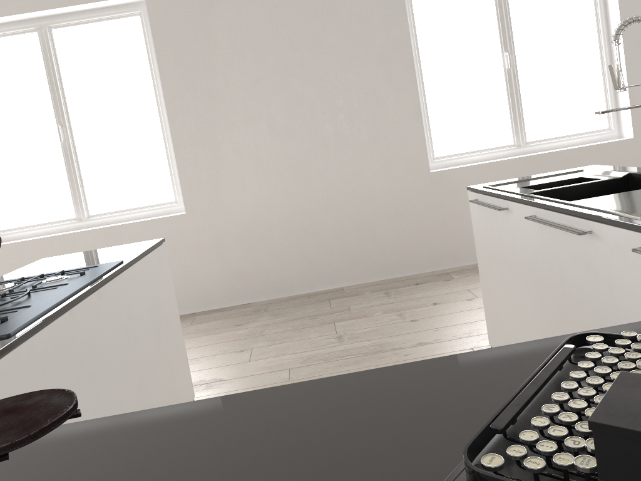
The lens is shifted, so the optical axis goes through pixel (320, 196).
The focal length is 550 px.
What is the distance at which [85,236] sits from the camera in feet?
14.8

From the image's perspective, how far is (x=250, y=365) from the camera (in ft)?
10.6

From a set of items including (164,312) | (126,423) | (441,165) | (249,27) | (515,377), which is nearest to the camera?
(515,377)

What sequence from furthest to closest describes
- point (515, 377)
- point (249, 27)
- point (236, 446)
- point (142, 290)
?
1. point (249, 27)
2. point (142, 290)
3. point (515, 377)
4. point (236, 446)

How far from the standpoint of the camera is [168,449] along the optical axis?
62 centimetres

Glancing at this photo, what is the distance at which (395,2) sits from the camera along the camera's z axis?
447 centimetres

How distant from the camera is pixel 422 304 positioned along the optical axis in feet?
12.6

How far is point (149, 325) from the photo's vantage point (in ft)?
7.11

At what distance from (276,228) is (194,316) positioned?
0.97 meters

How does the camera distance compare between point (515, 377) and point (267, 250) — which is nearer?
point (515, 377)

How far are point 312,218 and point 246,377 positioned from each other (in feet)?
5.83

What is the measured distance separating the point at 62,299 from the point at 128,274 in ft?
1.61

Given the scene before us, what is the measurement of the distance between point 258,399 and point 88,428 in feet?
0.73

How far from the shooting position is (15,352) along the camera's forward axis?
3.98 ft

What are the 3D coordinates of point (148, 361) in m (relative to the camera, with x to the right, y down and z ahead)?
(-0.65, 0.62, 2.08)

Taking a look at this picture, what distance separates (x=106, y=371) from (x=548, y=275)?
4.80ft

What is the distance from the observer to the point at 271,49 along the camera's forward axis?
446 cm

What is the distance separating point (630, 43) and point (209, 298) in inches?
161

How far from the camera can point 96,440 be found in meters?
0.68

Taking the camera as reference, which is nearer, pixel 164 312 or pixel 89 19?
pixel 164 312

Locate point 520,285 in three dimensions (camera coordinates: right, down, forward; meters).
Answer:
(0.78, 0.35, 2.16)

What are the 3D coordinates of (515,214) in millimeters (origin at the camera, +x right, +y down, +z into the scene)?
(734, 69, 2084)

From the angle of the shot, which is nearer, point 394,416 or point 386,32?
point 394,416
